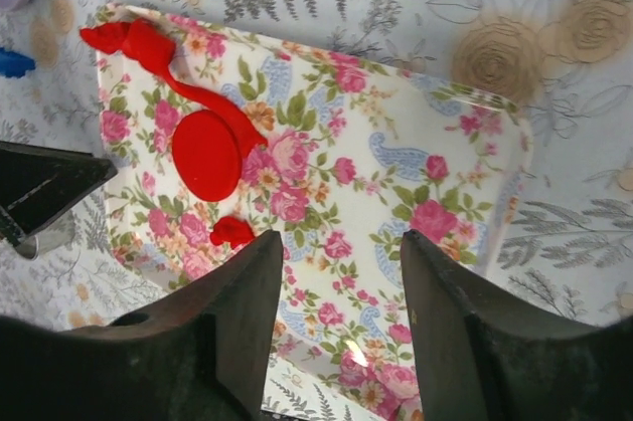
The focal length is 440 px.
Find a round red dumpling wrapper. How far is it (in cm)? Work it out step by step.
Location: (206, 157)
Edges: (188, 114), (224, 198)
Span in pixels = √((224 − 188)² + (198 − 114)²) = 91 px
Actual span ≈ 6.2 cm
Depth = focal length × actual span / span in pixels = 440 × 6.2 / 91 = 30.0 cm
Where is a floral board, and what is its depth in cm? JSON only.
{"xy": [397, 154], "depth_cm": 23.5}
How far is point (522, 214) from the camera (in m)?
0.215
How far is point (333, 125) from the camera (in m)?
0.248
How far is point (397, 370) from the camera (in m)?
0.279
